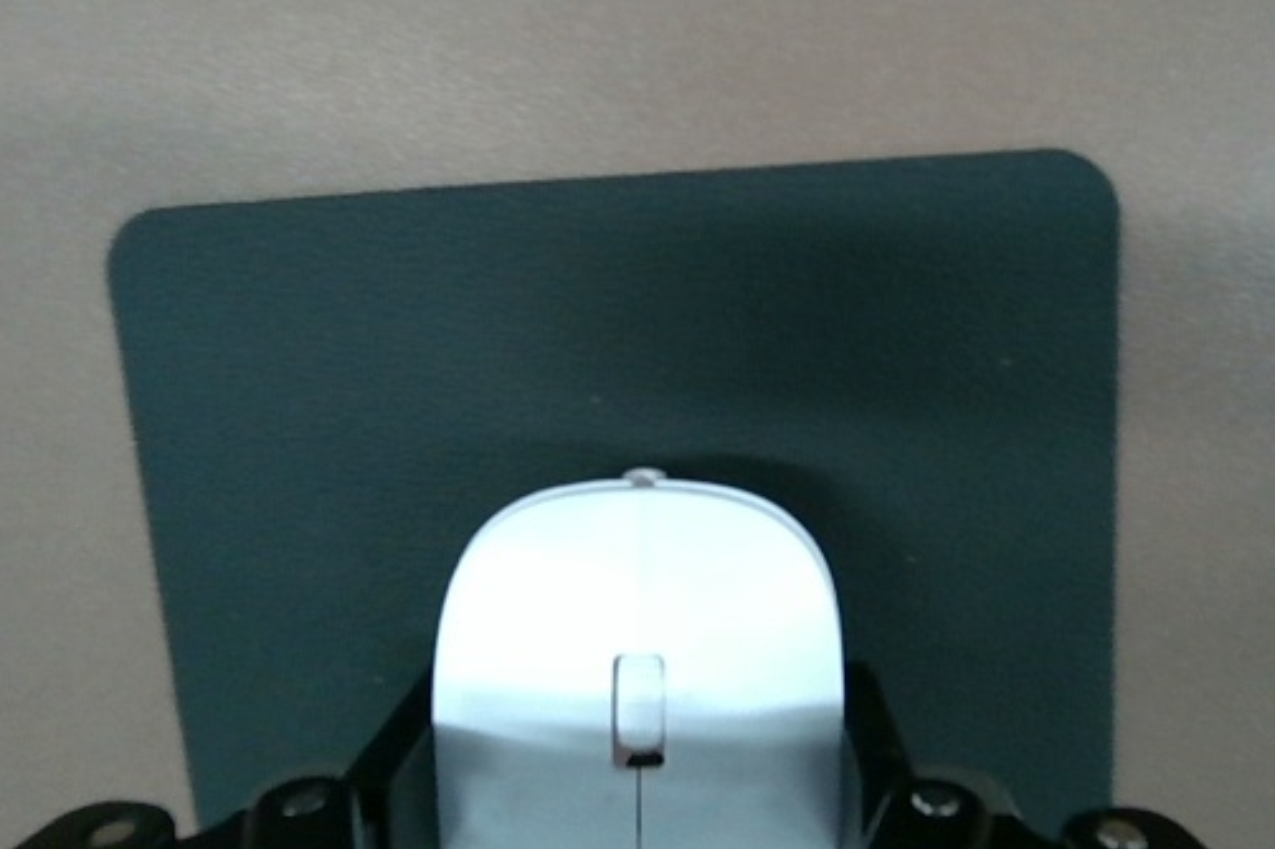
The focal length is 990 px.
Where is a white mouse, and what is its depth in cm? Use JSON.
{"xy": [637, 667], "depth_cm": 12.6}
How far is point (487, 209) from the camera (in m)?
0.15
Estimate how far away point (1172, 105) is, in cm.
15.1
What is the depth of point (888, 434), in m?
0.16
